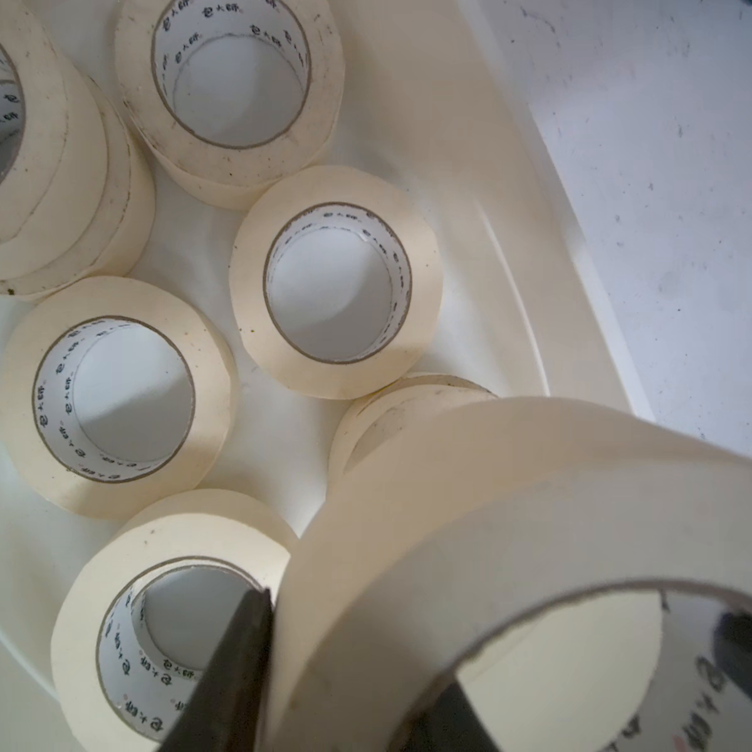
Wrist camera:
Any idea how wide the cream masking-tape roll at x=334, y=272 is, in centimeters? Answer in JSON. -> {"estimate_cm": 11.3}
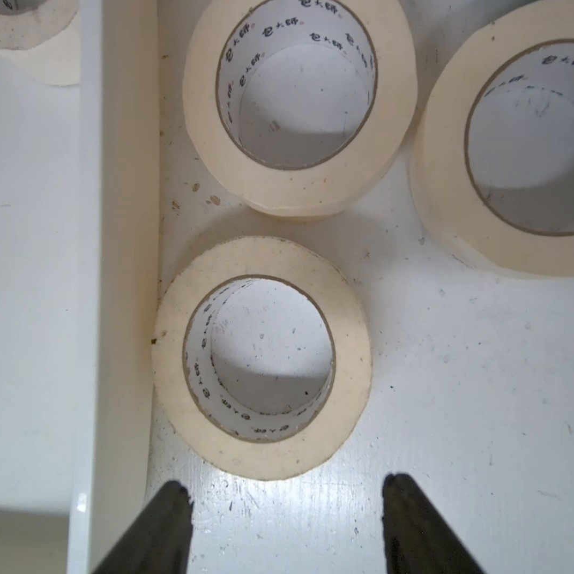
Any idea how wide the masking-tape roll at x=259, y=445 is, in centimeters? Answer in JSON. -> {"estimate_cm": 11.4}
